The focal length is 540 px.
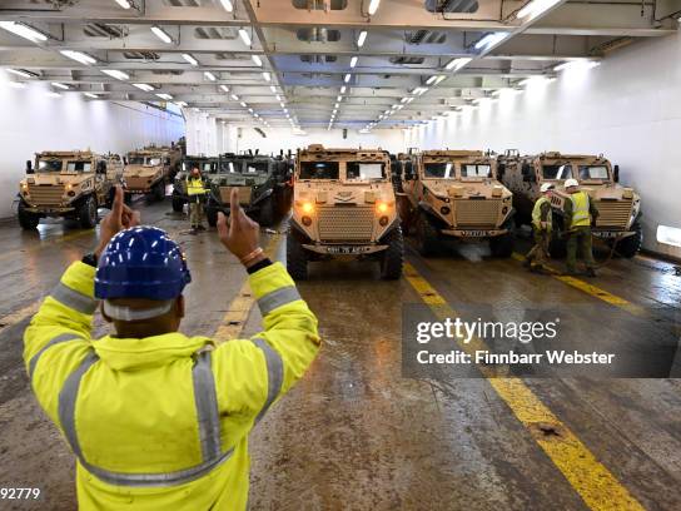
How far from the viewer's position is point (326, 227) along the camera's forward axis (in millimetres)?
7990

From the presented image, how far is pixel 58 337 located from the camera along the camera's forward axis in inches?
57.2

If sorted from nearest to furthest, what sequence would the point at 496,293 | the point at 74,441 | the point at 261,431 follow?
1. the point at 74,441
2. the point at 261,431
3. the point at 496,293

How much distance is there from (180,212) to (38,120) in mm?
5621

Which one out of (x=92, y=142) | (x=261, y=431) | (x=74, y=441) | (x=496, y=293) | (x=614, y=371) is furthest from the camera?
(x=92, y=142)

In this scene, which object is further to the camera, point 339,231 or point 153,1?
point 153,1

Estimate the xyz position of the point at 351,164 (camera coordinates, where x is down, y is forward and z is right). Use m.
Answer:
(-1.61, 9.51, 0.19)

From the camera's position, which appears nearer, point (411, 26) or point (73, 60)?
point (411, 26)

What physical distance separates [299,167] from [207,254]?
2597mm

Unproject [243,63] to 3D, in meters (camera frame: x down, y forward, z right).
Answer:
(-5.19, 14.46, -2.62)

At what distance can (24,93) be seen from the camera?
16.9 m

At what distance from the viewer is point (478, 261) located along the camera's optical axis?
10.1 m

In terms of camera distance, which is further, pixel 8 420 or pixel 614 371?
pixel 614 371

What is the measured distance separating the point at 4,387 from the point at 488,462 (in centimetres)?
372

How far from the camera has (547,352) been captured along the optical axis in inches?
206

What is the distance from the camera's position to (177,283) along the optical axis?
1.34m

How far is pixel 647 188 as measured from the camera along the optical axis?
11.5 metres

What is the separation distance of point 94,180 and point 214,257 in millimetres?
6546

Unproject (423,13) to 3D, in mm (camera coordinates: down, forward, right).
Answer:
(-4348, 9647, 1493)

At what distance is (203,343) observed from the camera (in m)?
1.39

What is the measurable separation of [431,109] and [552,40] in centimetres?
1364

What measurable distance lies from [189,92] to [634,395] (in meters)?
20.8

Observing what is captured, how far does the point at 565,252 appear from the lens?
36.8 feet
